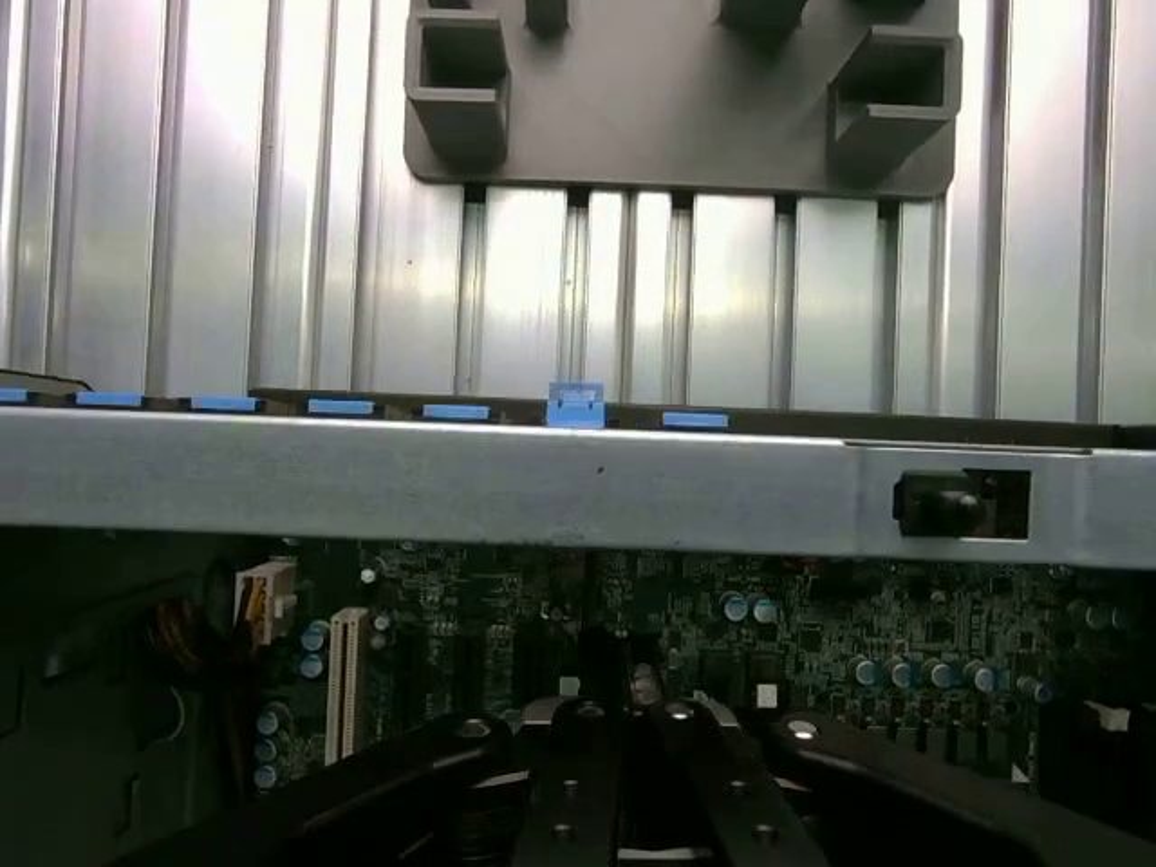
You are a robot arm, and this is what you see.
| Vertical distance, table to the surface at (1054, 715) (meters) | 0.025 |
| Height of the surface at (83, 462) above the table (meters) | 0.172 |
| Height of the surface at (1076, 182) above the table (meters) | 0.000 |
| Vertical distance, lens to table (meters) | 0.273 |
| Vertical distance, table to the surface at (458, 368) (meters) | 0.000 |
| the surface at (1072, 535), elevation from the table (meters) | 0.172 |
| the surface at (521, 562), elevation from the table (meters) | 0.021 |
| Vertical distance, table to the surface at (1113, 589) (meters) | 0.022 |
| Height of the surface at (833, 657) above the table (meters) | 0.022 |
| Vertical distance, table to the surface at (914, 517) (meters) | 0.172 |
